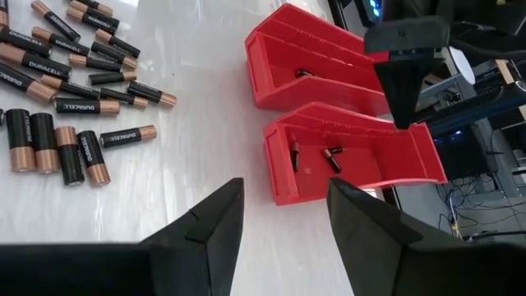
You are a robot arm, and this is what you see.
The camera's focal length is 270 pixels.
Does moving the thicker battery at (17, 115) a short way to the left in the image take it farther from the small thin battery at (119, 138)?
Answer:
yes
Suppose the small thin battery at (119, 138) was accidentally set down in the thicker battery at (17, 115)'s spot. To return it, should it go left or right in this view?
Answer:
right
